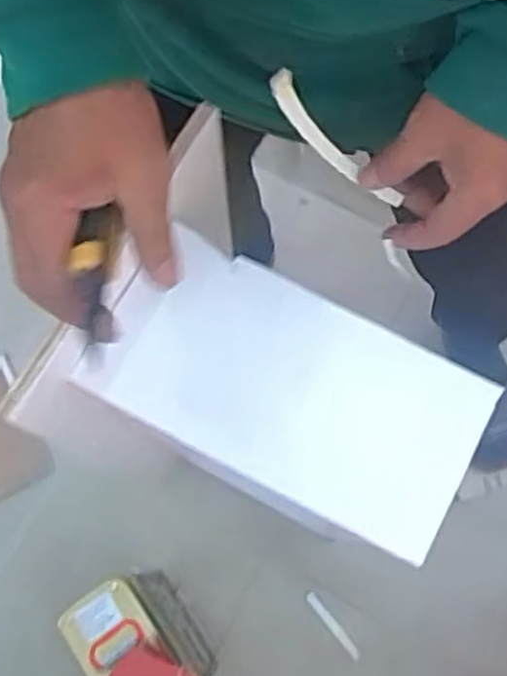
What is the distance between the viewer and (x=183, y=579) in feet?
3.560

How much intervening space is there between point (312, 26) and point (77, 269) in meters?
0.204

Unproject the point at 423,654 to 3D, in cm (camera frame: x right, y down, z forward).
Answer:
(23.9, 43.6, 108.7)

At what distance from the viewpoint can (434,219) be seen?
43.3 centimetres

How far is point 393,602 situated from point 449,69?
898 mm

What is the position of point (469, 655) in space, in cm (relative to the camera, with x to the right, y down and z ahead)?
(29.6, 42.9, 106.2)

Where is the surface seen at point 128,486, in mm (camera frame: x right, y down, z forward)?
(-174, 208, 1124)

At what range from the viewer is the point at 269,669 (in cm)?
110.6

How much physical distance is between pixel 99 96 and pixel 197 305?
208 mm

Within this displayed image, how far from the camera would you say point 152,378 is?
0.533 meters

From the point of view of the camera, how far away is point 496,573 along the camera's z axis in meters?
1.099

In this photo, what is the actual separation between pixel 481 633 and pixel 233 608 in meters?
0.343

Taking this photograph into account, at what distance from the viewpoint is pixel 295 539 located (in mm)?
1163

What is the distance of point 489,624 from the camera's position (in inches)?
42.16

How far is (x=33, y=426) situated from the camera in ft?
3.766

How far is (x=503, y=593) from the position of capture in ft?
3.552
